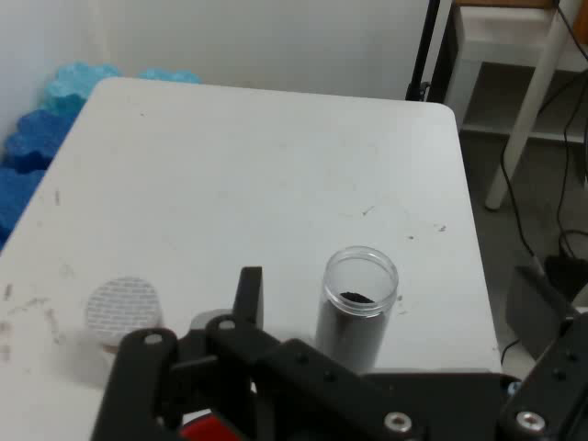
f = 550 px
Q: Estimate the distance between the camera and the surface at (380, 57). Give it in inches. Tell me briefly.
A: It's roughly 51.1 inches from the lens.
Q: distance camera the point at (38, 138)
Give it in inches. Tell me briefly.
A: It's 39.9 inches away.
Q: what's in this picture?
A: A black robot gripper is over a white table with a clear jar of dark material and a round container with a printed pale top, and there are blue wavy-edged objects off to the left.
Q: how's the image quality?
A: Well lit, slightly soft
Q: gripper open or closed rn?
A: The gripper is open.
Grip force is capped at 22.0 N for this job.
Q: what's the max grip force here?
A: The grip force is capped at 22.0 N.
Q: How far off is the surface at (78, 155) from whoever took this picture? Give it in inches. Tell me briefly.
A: I'd say 31.8 inches.
